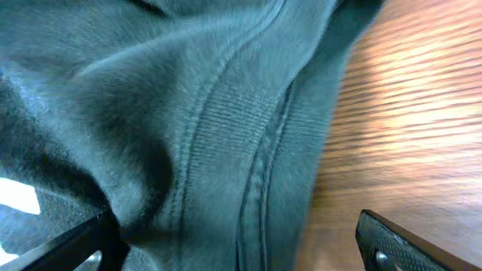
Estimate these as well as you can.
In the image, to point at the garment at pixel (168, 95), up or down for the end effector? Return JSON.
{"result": "up"}
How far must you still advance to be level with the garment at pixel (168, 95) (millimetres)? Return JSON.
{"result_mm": 41}
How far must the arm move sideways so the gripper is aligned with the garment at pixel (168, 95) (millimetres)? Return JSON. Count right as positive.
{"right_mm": -33}
